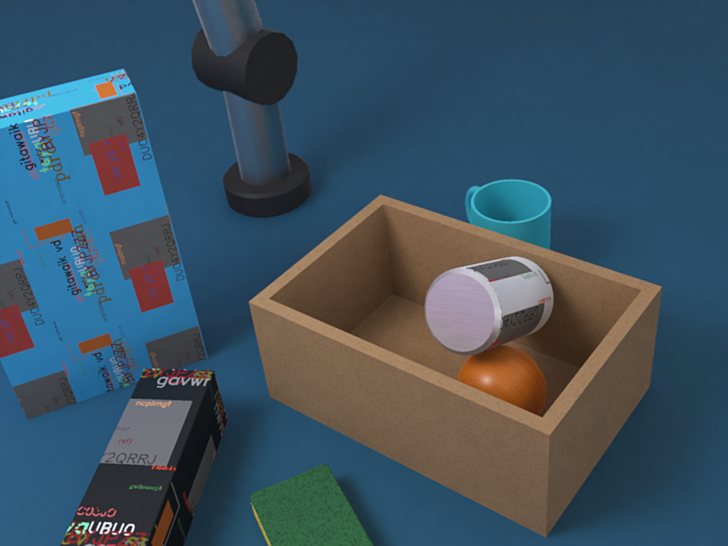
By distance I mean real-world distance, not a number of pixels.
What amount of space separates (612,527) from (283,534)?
264 mm

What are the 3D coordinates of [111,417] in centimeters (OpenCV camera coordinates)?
(-24.5, 14.1, 90.1)

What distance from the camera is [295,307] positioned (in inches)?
34.17

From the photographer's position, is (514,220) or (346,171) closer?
(514,220)

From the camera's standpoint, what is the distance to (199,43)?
1.069 meters

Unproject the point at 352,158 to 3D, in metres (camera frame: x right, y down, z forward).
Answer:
(-0.016, -0.154, 1.248)

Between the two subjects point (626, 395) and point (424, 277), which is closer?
point (626, 395)

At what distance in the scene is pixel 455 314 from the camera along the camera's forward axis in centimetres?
77.8

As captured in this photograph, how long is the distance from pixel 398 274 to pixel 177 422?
30.0 centimetres

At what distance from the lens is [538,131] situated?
4.128 feet

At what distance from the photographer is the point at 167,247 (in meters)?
0.864

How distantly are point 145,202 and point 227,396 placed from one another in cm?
20.9

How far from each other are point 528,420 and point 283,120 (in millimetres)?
783

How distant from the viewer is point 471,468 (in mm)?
756

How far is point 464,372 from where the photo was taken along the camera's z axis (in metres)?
0.809

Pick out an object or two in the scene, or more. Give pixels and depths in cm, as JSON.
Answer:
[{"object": "can", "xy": [487, 304], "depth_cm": 75.9}]

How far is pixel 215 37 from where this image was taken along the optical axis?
1.029m

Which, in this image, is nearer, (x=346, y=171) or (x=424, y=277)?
(x=424, y=277)
